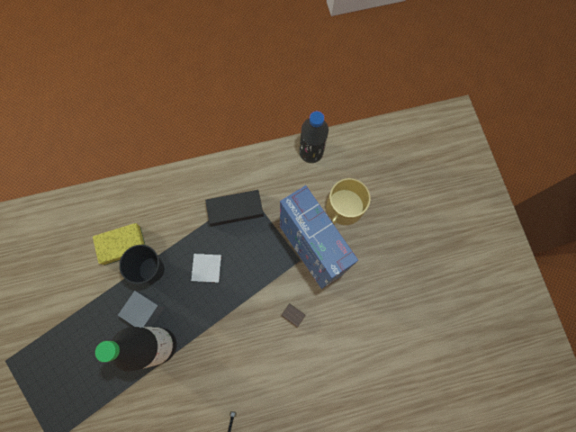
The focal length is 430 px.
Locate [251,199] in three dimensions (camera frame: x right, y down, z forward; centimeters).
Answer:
(-8.5, -3.9, 100.6)

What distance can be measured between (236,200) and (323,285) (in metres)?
0.281

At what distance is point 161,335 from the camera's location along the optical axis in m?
0.853

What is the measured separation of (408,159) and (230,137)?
0.971 m

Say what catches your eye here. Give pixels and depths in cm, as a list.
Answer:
- cup (140, 265): 98.6 cm
- mug (347, 202): 103.6 cm
- tile (206, 267): 98.8 cm
- bottle (313, 138): 93.8 cm

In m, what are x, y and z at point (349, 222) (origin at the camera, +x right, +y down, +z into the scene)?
(0.142, 0.016, 1.001)

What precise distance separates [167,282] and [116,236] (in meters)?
0.155

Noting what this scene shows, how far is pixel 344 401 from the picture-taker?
924 millimetres

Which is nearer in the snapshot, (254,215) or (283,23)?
(254,215)

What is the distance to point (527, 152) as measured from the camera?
6.082 feet

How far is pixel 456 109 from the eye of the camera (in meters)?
1.109

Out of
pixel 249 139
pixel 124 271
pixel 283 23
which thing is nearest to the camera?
pixel 124 271

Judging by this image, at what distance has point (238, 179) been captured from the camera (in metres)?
1.051

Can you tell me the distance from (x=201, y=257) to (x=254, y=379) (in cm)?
29.2

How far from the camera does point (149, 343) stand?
0.764 metres

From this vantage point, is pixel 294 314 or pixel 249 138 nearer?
pixel 294 314

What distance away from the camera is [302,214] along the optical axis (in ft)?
2.666

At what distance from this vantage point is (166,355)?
2.871ft
